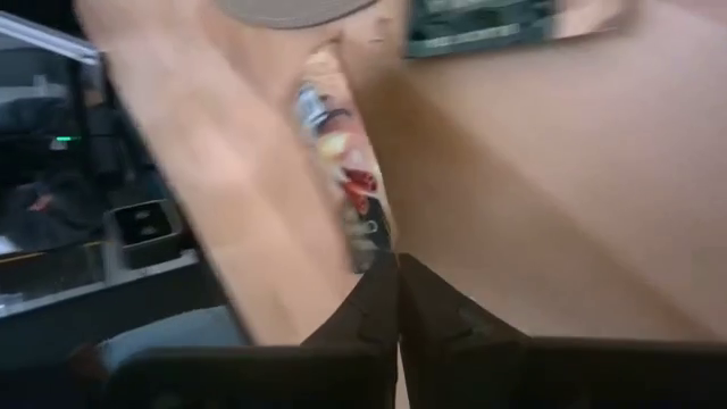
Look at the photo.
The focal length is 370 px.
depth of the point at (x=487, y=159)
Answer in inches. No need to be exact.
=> 4 in
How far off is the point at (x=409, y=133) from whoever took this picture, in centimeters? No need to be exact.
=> 12 cm
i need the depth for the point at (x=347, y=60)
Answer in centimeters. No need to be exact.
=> 13 cm
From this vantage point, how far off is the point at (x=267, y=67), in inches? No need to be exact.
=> 7 in
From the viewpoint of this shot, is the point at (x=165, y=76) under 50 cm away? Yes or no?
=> yes
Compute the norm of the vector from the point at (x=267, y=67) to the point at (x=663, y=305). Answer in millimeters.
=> 169 mm
